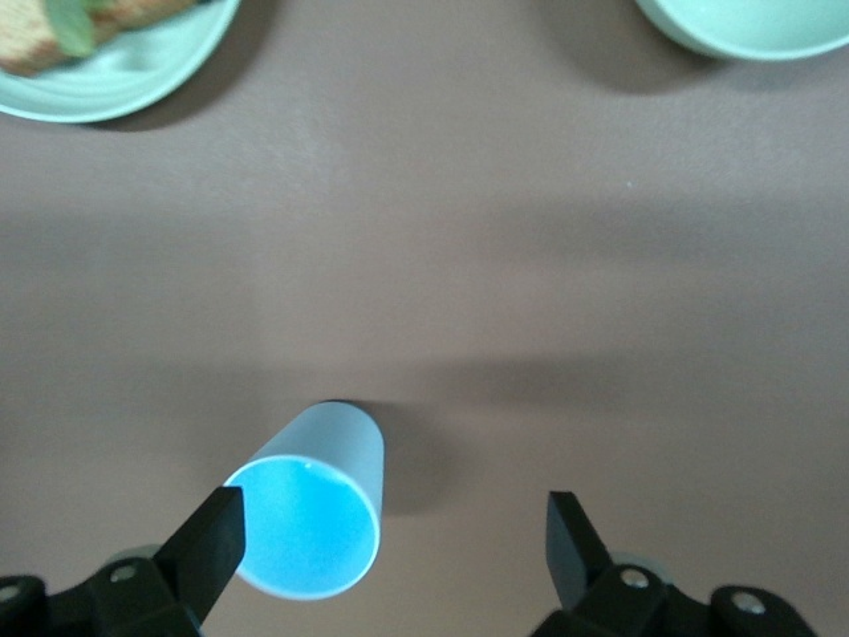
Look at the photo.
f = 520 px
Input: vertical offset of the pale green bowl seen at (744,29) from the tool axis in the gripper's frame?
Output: 18.7 centimeters up.
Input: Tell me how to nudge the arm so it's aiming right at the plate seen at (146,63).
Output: 13.0 centimeters left; 18.4 centimeters up.
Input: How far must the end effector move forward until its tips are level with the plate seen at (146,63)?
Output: Approximately 10.6 centimeters.
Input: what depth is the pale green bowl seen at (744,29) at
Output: Approximately 22.8 centimeters.
